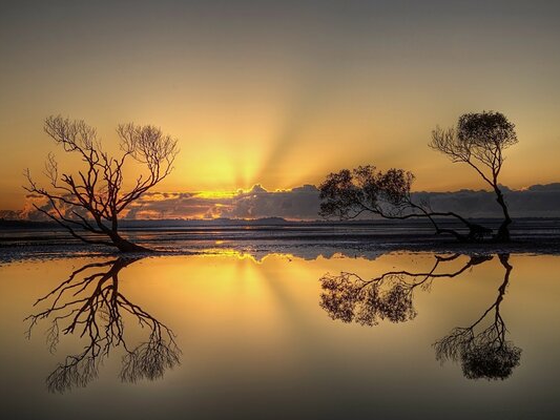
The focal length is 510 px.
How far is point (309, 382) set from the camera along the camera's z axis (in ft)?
33.7

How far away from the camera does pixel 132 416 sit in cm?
874

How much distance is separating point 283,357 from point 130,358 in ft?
12.7

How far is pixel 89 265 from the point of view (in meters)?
39.0

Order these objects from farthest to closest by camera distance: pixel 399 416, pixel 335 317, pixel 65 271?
pixel 65 271 → pixel 335 317 → pixel 399 416

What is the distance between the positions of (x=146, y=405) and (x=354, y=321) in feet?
29.0

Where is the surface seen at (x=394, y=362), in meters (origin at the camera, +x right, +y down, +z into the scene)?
(2.68, 3.57, 11.81)

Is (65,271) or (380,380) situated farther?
(65,271)

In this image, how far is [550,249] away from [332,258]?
22102 millimetres

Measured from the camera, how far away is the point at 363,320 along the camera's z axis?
55.3 ft

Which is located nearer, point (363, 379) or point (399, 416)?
point (399, 416)

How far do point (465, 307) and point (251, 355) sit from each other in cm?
992

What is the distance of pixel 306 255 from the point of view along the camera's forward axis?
44970mm

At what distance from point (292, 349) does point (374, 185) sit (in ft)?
154

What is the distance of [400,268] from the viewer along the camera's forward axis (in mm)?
33445

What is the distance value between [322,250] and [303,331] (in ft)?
120

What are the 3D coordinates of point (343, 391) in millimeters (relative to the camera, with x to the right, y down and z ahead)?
(1217, 3500, 9758)

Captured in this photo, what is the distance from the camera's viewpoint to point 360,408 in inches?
347

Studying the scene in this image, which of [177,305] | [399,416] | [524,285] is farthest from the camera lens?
[524,285]

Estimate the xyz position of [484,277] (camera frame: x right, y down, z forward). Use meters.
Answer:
(11.09, 3.68, 27.39)

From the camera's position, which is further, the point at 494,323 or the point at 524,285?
the point at 524,285

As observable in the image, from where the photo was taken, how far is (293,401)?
30.2ft

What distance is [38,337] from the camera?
15491 millimetres
